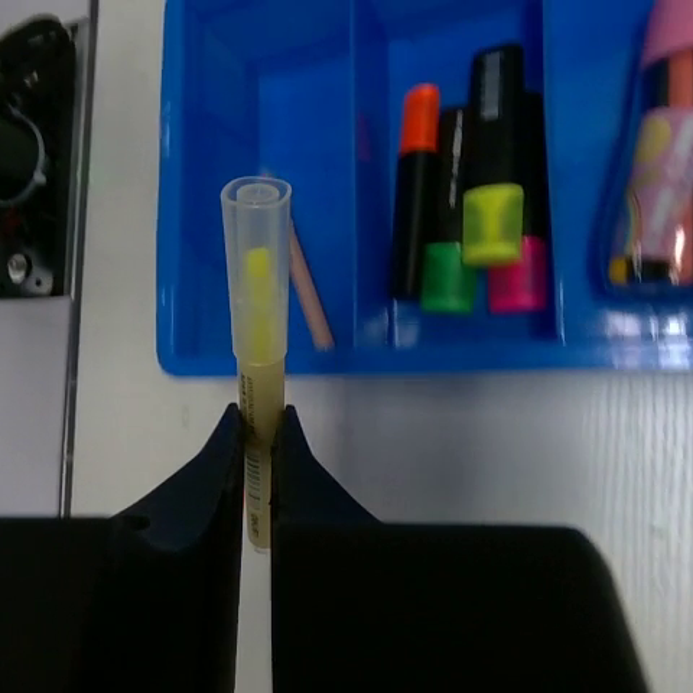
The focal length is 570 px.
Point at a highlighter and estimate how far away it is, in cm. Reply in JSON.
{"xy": [493, 227], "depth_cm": 25.4}
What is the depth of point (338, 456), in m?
0.315
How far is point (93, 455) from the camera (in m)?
0.391
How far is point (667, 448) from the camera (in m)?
0.249
